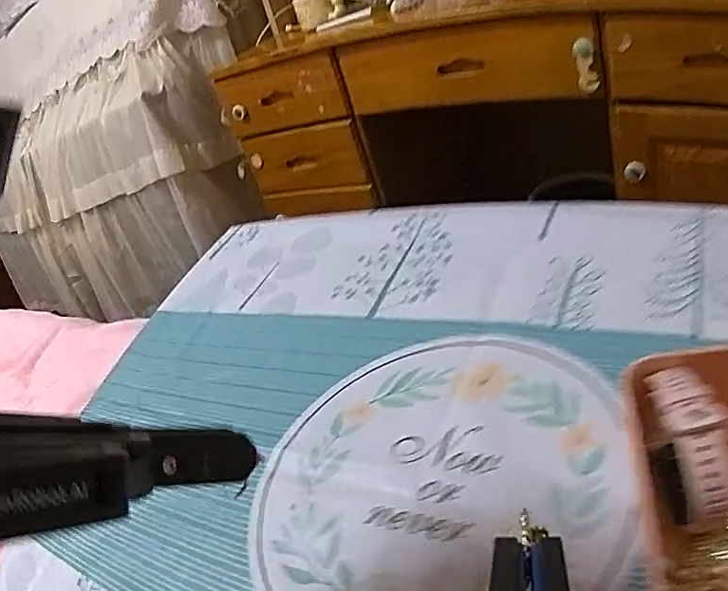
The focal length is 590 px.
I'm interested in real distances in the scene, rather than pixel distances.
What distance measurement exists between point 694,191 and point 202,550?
36.08 inches

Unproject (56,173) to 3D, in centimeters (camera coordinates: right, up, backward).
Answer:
(-96.0, 40.3, -158.3)

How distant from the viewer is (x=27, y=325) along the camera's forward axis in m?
1.031

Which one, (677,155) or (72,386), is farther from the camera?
(677,155)

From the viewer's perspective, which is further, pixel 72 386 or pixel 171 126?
pixel 171 126

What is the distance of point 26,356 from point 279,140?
0.684 metres

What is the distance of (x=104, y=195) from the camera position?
4.948 feet

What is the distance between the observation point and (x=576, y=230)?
0.392 m

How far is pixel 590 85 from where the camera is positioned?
2.795 ft

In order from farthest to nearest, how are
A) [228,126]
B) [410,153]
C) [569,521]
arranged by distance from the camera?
[228,126], [410,153], [569,521]

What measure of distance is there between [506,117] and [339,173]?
421mm

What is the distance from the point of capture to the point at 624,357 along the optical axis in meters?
0.286

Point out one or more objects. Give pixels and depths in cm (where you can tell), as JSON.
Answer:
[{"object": "cloth", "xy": [219, 357], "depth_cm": 42.4}, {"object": "small gold trinket", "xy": [528, 529]}, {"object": "wooden desk", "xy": [523, 63], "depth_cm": 89.2}, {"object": "pale watch strap", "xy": [699, 433], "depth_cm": 17.4}, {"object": "pink quilt", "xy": [20, 357]}]

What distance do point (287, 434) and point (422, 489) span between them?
99mm

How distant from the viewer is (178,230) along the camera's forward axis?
146.1 centimetres

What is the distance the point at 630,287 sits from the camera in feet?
1.074

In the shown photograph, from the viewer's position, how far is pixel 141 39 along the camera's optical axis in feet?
4.143

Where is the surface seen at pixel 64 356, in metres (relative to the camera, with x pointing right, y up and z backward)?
(-0.489, -0.071, -0.845)
